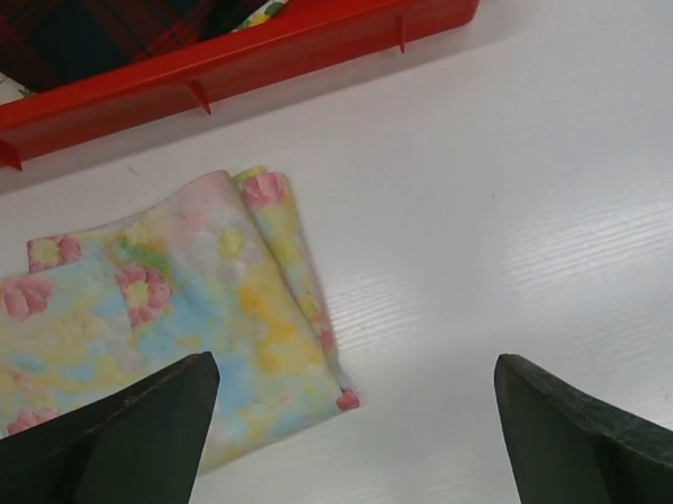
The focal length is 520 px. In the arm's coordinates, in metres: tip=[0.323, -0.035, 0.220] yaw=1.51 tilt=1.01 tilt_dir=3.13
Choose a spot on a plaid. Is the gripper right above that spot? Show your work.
Plaid: at (49, 36)
Going straight down, the gripper lands at: (385, 367)
Error right in the image: about -0.219 m
Error up in the image: about 0.217 m
Image right, in the arm's axes = (cos(yaw), sin(yaw)) = (cos(1.51), sin(1.51)) = (0.061, 0.998)
Image up, in the arm's axes = (-sin(yaw), cos(yaw)) = (-0.998, 0.061)
Move = error right * image right + error up * image up = -0.219 * (0.061, 0.998) + 0.217 * (-0.998, 0.061) = (-0.230, -0.205) m
Goal = tip + move = (0.323, -0.035) + (-0.230, -0.205) = (0.093, -0.240) m
Length of the move = sqrt((-0.230)^2 + (-0.205)^2) = 0.308 m
Lined up (within 0.02 m)? 0.308 >= 0.02, so no
